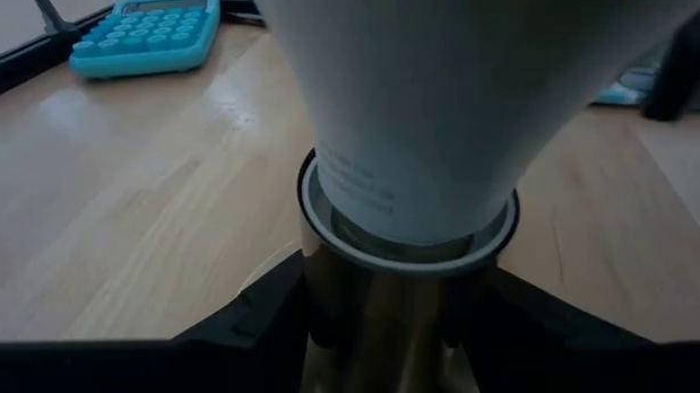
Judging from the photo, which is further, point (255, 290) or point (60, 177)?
point (60, 177)

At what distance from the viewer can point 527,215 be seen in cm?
17.6

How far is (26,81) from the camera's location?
1.007 feet

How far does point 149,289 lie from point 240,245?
0.041 metres

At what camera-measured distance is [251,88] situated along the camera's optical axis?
28.3 cm

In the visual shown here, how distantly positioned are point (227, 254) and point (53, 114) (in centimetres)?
20.9

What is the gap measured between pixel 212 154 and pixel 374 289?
0.183 metres

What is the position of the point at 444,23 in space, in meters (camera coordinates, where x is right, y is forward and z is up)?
(0.010, 0.037, 0.018)

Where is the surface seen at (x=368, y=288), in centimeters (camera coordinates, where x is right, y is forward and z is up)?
(0.3, 6.7, -1.7)

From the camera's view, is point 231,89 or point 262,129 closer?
point 262,129

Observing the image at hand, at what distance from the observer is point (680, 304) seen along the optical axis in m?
0.139

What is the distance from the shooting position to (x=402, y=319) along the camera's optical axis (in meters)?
0.071

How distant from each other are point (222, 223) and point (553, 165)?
18.0 cm

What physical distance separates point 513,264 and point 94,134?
266 mm

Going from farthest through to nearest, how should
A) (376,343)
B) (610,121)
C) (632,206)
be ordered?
(610,121) > (632,206) > (376,343)

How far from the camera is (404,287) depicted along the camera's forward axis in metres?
0.065

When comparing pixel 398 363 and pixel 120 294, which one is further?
pixel 120 294

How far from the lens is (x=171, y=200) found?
0.193 meters

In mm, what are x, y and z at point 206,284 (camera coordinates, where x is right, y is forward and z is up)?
(-61, 154, -37)

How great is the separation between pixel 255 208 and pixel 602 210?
0.171m

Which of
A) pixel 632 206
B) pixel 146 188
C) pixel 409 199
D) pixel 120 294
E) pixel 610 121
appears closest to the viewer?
pixel 409 199

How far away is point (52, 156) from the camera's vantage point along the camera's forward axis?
22.7 centimetres

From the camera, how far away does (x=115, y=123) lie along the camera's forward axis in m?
0.253
